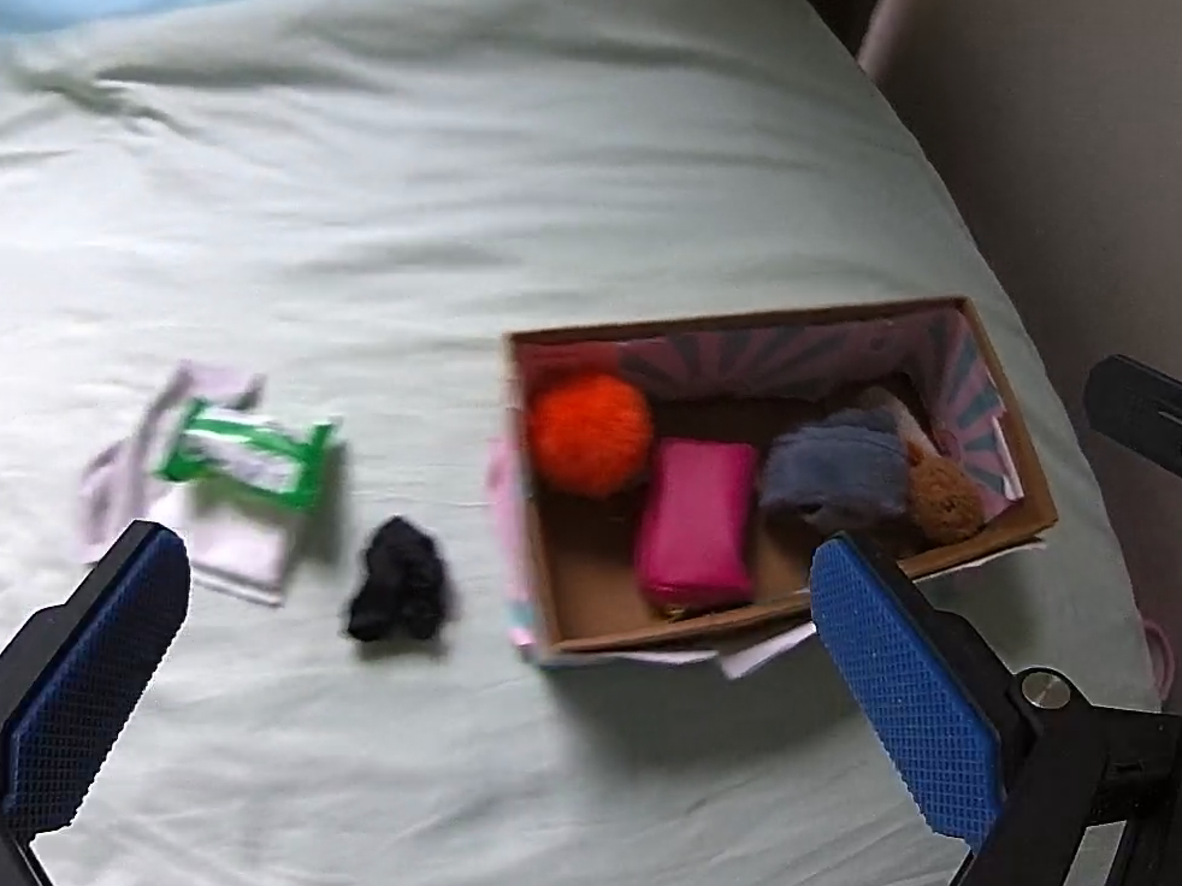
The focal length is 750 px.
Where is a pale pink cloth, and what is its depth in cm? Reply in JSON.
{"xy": [142, 464], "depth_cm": 42.2}
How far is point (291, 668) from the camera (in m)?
0.369
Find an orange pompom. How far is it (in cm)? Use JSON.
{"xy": [590, 433], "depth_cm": 37.6}
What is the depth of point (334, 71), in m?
0.605
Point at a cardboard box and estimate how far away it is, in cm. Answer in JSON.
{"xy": [744, 635], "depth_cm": 31.7}
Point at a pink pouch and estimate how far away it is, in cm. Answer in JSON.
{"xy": [698, 536], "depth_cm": 37.5}
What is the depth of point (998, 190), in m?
0.675
